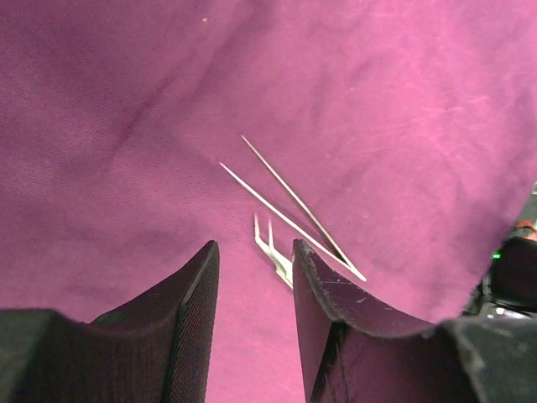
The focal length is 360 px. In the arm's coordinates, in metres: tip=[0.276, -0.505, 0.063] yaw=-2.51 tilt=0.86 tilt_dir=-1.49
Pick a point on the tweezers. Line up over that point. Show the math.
Tweezers: at (283, 264)
Spot straight below the gripper: (215, 228)
Error right in the picture ≈ 0.043 m
Error up in the picture ≈ -0.028 m
Picture right, in the arm's axes = (cos(yaw), sin(yaw)) = (cos(-2.51), sin(-2.51)) = (-0.807, -0.590)
Picture up, in the arm's axes = (-sin(yaw), cos(yaw)) = (0.590, -0.807)
Move = error right × picture right + error up × picture up = 0.043 × (-0.807, -0.590) + (-0.028) × (0.590, -0.807) = (-0.051, -0.003) m
New position = tip + move = (0.276, -0.505) + (-0.051, -0.003) = (0.225, -0.508) m
Distance to move = √((-0.051)² + (-0.003)²) = 0.051 m
Already lined up (within 0.02 m)? 0.051 ≥ 0.02, so no
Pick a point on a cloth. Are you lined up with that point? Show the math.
Cloth: at (78, 104)
Spot straight below the gripper: (215, 228)
Error right in the picture ≈ -0.058 m
Error up in the picture ≈ 0.058 m
Picture right, in the arm's axes = (cos(yaw), sin(yaw)) = (cos(-2.51), sin(-2.51)) = (-0.807, -0.590)
Picture up, in the arm's axes = (-sin(yaw), cos(yaw)) = (0.590, -0.807)
Move = error right × picture right + error up × picture up = -0.058 × (-0.807, -0.590) + 0.058 × (0.590, -0.807) = (0.081, -0.013) m
New position = tip + move = (0.276, -0.505) + (0.081, -0.013) = (0.357, -0.518) m
Distance to move = √(0.081² + (-0.013)²) = 0.082 m
Lined up (within 0.02 m)? 0.082 ≥ 0.02, so no
